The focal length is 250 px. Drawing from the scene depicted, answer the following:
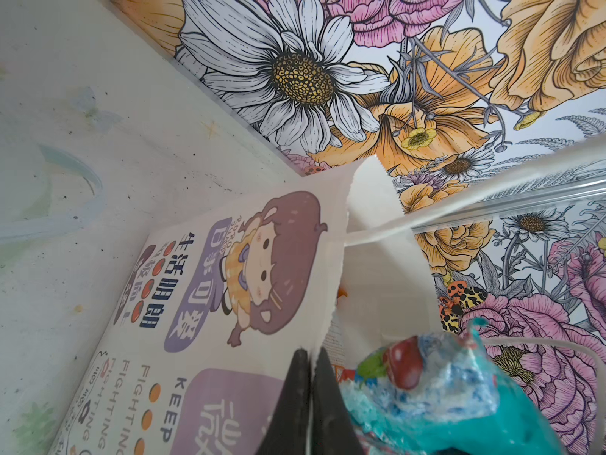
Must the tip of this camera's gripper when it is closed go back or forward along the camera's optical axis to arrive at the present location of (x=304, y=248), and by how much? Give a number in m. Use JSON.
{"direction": "forward", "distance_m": 0.036}

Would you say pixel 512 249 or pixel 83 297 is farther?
pixel 512 249

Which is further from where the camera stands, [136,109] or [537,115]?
[537,115]

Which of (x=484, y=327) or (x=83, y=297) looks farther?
(x=484, y=327)

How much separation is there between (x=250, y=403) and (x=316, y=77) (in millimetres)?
429

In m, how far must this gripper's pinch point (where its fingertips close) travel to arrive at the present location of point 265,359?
0.029

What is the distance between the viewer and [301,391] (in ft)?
0.242

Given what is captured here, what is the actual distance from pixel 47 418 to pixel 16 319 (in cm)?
7.8

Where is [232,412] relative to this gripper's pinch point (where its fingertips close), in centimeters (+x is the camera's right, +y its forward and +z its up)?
(-3.4, 1.8, -2.7)

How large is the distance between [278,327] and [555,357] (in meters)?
0.734

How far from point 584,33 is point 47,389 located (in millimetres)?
679

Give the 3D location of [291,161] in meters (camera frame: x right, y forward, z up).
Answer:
(-0.025, 0.550, 0.134)

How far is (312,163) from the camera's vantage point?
0.607 metres

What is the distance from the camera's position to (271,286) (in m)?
0.135

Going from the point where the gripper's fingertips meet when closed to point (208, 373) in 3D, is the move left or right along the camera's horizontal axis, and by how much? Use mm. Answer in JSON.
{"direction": "left", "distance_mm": 52}

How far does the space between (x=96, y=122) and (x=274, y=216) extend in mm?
249

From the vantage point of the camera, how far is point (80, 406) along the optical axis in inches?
7.89

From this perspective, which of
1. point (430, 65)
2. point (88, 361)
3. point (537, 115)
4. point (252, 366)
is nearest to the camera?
point (252, 366)

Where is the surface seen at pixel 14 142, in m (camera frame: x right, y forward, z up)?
(-0.247, 0.226, 0.068)

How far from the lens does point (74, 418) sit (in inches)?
7.88

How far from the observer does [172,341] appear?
0.168m

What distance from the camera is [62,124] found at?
254mm

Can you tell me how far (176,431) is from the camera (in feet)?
0.424

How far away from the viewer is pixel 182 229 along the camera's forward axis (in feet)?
0.802

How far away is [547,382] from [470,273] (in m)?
0.252

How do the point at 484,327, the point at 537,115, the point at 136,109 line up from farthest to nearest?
the point at 484,327, the point at 537,115, the point at 136,109

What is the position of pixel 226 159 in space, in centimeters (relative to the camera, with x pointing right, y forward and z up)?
(-11.9, 40.1, 9.9)
